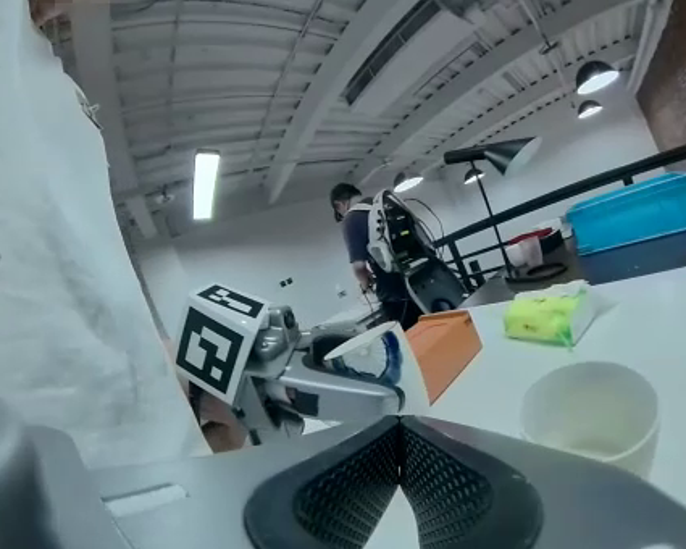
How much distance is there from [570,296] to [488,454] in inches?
13.92

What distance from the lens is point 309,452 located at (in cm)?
6.7

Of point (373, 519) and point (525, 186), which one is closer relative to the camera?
point (373, 519)

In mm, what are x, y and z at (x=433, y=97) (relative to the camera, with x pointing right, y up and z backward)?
(1217, 2691, -3089)

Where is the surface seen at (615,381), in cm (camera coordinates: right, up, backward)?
(17.8, -7.0, -8.9)

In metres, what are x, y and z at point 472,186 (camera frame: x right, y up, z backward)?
(2.889, 2.110, -4.988)

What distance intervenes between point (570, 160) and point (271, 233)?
581.6 cm

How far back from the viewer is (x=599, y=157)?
2865 mm

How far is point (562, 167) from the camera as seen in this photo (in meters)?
3.469

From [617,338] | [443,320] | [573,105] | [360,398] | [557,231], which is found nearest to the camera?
[360,398]

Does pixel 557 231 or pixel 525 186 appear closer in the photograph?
pixel 557 231

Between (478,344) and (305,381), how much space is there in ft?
1.154

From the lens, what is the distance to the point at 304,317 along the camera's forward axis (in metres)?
3.942

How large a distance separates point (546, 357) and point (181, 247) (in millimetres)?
4214

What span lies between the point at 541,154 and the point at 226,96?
17.792 feet

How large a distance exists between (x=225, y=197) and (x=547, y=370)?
447.4cm

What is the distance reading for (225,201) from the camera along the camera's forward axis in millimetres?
3874

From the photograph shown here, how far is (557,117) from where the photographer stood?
3.250 meters

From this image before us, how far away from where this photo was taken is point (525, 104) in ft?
10.541

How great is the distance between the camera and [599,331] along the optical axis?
225 millimetres

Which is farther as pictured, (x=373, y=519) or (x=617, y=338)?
(x=617, y=338)

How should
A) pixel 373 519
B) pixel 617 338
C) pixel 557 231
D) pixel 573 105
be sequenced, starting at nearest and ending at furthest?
pixel 373 519
pixel 617 338
pixel 557 231
pixel 573 105

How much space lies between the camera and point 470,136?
166.51 inches
